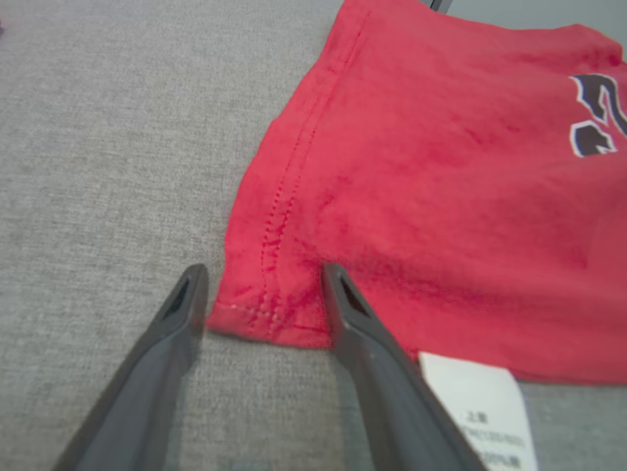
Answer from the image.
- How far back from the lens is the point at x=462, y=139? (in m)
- 0.149 meters.
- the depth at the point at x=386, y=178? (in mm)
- 128 millimeters.
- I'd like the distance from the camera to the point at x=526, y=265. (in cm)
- 12.1 centimeters.
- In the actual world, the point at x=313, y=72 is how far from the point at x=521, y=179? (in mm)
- 102 millimeters.
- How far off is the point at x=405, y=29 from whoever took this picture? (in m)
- 0.193 meters.
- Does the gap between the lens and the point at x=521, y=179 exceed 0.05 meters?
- Yes.
